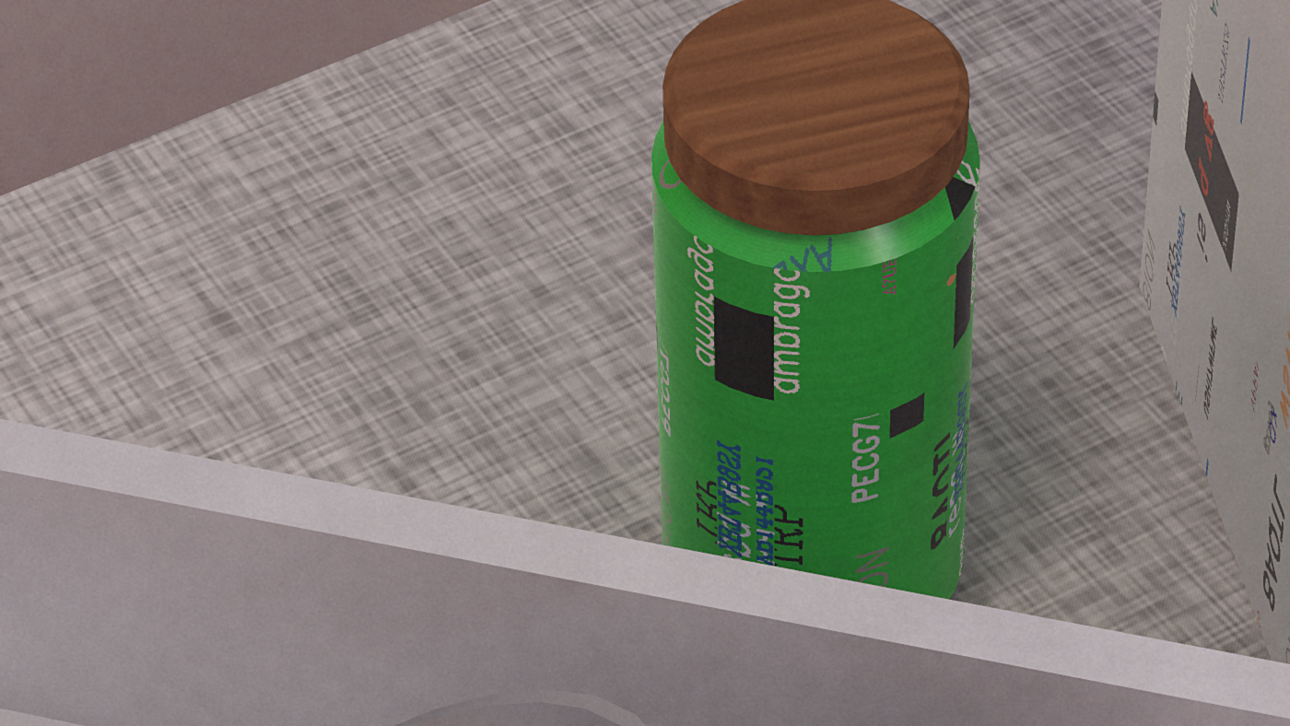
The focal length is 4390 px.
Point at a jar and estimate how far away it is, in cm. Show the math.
Pixel: (816, 291)
Edge pixels: (655, 288), (973, 302)
Size in pixels = sqrt((973 - 655)**2 + (302 - 288)**2) = 318 px
Physical size ~ 6.1 cm
Depth = focal length * physical size / size in pixels = 4390 * 6.1 / 318 = 84.2 cm
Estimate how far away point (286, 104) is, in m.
1.020
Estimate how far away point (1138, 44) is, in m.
1.029
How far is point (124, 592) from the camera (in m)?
0.849
